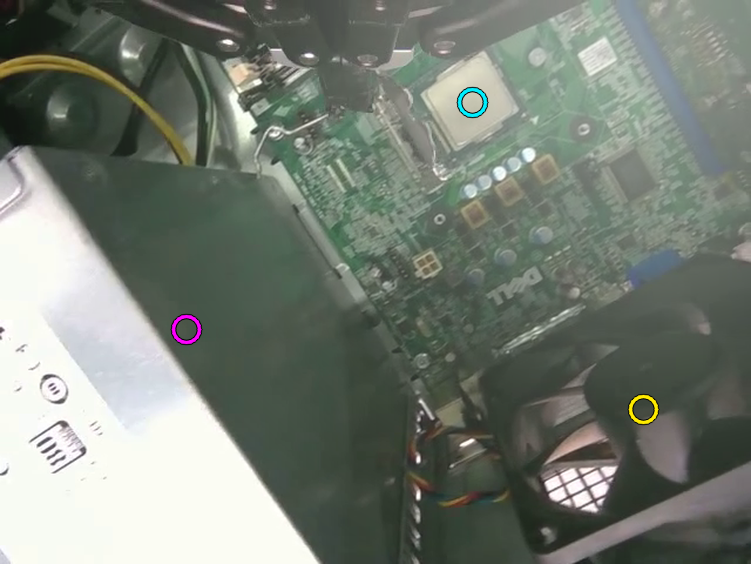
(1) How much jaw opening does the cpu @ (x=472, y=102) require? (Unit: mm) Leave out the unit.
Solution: 34
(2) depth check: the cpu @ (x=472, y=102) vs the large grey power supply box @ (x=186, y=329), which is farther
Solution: cpu
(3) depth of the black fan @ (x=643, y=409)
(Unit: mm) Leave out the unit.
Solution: 115
